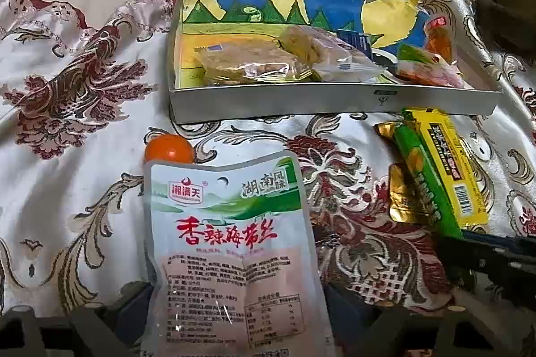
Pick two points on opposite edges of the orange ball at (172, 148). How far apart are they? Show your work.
Physical span ~ 3.3 cm
Edges: (145, 147), (193, 149)
Apparent span = sqrt((193 - 145)**2 + (149 - 147)**2) = 48 px
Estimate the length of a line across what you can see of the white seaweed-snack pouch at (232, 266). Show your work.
Physical span ~ 7.9 cm
Edges: (153, 269), (317, 264)
Apparent span = sqrt((317 - 153)**2 + (269 - 264)**2) = 164 px
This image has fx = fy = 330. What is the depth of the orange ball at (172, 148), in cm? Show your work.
Depth = focal length * physical span / apparent span = 330 * 3.3 / 48 = 22.7 cm
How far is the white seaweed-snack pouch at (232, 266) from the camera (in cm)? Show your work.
Depth = focal length * physical span / apparent span = 330 * 7.9 / 164 = 15.9 cm
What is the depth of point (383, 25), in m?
0.399
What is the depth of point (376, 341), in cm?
7.4
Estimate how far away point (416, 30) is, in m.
0.380
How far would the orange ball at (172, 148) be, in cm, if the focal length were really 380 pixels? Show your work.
Depth = focal length * physical span / apparent span = 380 * 3.3 / 48 = 26.1 cm
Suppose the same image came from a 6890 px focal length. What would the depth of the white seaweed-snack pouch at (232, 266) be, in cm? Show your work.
Depth = focal length * physical span / apparent span = 6890 * 7.9 / 164 = 331.9 cm
